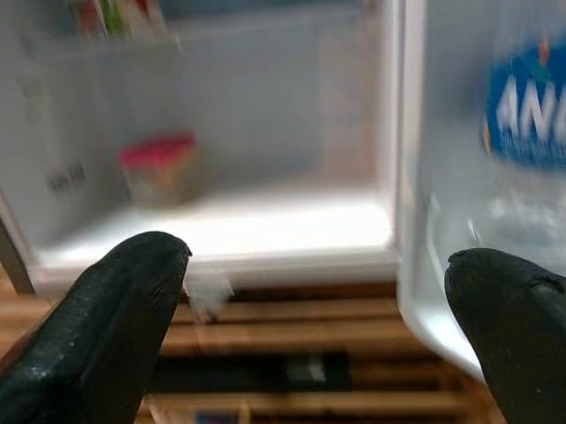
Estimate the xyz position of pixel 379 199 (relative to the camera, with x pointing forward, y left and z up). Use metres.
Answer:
(0.448, -0.103, 0.014)

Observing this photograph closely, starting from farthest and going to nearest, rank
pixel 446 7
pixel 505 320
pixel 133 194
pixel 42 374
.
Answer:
pixel 133 194 > pixel 446 7 > pixel 505 320 > pixel 42 374

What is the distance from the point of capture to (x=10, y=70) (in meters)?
0.413

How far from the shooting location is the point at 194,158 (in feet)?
1.720

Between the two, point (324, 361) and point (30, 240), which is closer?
point (30, 240)

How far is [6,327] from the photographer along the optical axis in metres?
0.400

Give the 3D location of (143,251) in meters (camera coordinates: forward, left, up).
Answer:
(0.084, 0.028, -0.008)

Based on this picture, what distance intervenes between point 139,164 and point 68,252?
0.372 ft

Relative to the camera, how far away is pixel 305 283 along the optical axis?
1.282ft

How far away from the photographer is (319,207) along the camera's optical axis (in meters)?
0.452

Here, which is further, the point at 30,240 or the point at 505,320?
the point at 30,240

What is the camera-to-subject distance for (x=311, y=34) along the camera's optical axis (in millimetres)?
468

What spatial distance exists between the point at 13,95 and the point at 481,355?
18.55 inches

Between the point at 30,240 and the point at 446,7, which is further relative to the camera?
the point at 30,240

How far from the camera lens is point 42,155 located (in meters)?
0.447

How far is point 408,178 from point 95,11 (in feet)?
1.214

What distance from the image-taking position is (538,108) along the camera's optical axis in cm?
15.4

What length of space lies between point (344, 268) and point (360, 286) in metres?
0.025

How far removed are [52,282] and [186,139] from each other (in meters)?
0.220

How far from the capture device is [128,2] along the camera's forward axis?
431 mm

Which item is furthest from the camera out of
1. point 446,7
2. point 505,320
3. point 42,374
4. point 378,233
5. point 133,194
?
point 133,194

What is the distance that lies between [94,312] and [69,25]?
44.6 centimetres

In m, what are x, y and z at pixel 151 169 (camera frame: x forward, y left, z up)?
(0.450, 0.140, 0.046)
